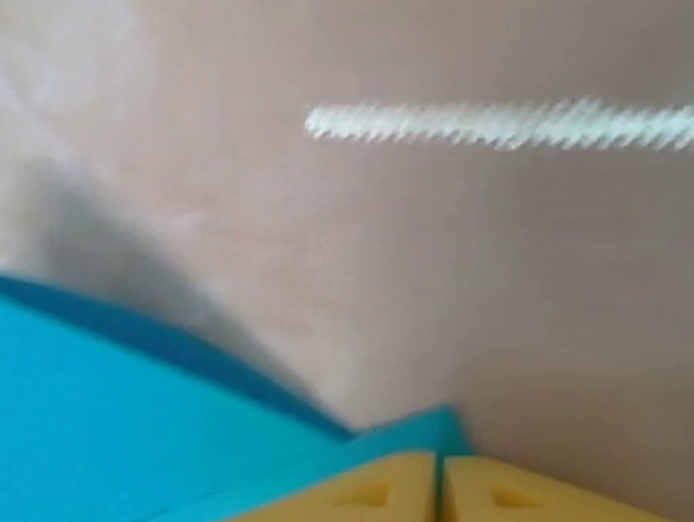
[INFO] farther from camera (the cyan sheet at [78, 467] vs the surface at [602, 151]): The cyan sheet at [78, 467]
